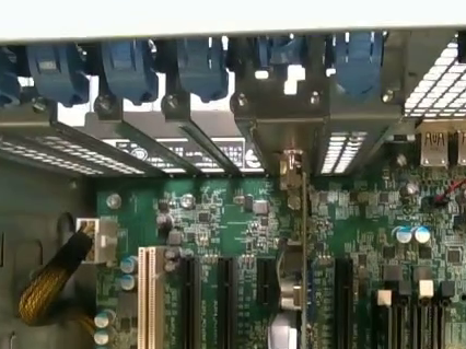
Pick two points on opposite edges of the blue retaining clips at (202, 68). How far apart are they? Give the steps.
Actual span: about 1.2 cm
Edges: (178, 71), (225, 67)
Apparent span = sqrt((225 - 178)^2 + (71 - 67)^2) = 47 px
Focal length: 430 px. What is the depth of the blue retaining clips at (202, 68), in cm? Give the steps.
Depth = focal length * actual span / apparent span = 430 * 1.2 / 47 = 11.0 cm
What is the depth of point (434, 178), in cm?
22.5
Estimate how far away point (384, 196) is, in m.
0.228
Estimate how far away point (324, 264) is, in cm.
23.0
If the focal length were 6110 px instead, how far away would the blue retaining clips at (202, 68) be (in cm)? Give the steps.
Depth = focal length * actual span / apparent span = 6110 * 1.2 / 47 = 156.0 cm
